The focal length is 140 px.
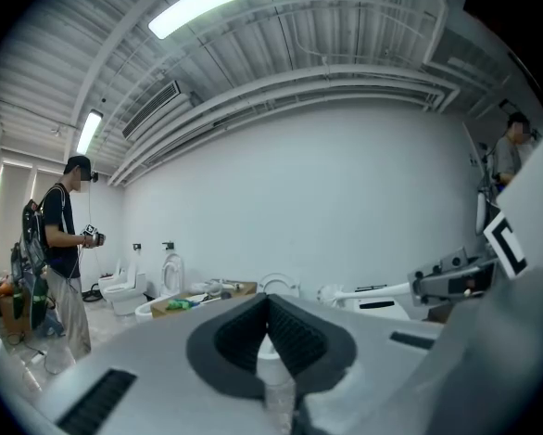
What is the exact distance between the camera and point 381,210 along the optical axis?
44.17 inches

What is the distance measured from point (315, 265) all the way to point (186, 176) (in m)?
2.025

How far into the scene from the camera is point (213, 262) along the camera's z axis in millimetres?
1525

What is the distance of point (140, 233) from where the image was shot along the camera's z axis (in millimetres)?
2054

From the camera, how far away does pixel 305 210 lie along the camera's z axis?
51.75 inches

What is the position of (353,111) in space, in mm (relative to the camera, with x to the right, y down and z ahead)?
(947, -1231, 1280)

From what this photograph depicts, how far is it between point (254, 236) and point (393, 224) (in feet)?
4.489

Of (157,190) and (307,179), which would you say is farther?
(157,190)

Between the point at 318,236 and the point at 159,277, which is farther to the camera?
the point at 159,277

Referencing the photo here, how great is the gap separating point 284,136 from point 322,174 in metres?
0.623

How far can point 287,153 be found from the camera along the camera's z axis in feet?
4.690

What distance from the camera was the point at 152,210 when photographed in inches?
78.30

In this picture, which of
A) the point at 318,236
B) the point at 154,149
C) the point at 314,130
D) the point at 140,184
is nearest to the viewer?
the point at 318,236

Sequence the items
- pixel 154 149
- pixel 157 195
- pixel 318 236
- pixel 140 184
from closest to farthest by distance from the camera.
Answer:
pixel 318 236 < pixel 154 149 < pixel 157 195 < pixel 140 184

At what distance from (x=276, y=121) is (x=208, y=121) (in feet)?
2.689

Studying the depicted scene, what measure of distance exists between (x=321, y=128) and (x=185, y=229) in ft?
6.803

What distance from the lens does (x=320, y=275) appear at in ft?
3.936

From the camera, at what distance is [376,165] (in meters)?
1.172

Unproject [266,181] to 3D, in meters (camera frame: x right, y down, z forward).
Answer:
(-0.053, -0.383, 1.457)

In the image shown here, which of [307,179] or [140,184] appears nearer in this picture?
[307,179]

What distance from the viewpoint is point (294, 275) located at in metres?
1.265

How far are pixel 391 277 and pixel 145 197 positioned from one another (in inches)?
149.06

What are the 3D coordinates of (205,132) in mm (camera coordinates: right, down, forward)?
(-922, -1213, 1700)
